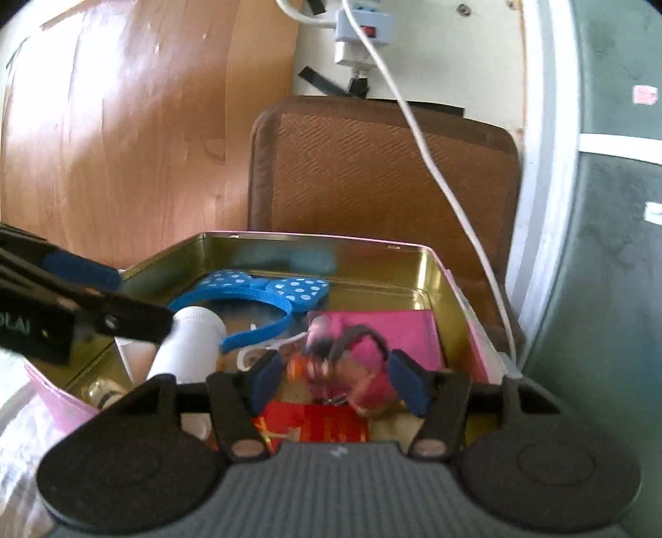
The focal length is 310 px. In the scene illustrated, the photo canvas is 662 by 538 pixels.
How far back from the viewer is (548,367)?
13.20 inches

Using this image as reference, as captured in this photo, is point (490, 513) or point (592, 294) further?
point (592, 294)

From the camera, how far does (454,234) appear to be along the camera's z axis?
397mm

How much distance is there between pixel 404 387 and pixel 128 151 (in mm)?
482

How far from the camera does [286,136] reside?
346mm

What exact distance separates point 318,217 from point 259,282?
0.372 feet

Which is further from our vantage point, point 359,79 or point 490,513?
point 359,79

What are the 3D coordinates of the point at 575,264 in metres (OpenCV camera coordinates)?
(0.288, -0.028, 0.292)

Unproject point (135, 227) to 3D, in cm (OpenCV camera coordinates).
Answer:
(-32.4, -9.5, 41.2)

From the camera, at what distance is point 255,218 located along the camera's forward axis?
15.65 inches

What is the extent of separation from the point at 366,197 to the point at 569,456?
0.366 m

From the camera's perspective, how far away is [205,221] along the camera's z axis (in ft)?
1.353

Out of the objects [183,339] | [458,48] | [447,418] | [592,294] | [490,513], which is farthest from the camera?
[458,48]

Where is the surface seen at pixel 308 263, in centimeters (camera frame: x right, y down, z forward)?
(-3.7, -3.0, 39.4)

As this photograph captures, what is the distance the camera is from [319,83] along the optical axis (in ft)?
1.099

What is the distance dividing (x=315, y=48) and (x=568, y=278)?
0.437 metres

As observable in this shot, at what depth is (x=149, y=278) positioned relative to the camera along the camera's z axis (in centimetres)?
28.9

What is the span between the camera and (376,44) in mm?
278

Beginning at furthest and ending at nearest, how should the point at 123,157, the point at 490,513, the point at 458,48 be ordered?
the point at 123,157 → the point at 458,48 → the point at 490,513

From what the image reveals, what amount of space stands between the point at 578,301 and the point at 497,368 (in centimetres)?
23.6

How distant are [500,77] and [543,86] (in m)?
0.068

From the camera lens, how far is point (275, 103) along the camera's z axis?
33.5cm
